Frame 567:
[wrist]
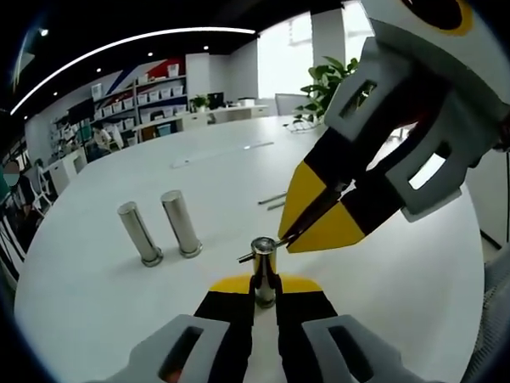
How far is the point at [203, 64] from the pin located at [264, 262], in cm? 572.5 centimeters
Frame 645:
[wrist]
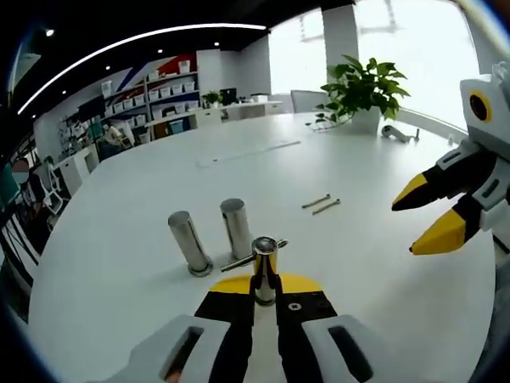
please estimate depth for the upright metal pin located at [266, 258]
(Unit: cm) 9.0 centimeters
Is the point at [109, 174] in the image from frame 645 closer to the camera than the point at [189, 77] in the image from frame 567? Yes
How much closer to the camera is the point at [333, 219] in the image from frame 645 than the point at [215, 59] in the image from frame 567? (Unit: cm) 404.9 centimeters
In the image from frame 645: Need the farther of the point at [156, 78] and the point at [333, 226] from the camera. The point at [156, 78]
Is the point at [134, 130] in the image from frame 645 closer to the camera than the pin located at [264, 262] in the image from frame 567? No
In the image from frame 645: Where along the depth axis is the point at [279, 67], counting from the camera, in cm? 335.9 centimeters
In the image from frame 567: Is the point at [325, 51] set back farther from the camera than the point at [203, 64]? No
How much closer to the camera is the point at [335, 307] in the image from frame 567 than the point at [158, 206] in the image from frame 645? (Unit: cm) 15.9 centimeters
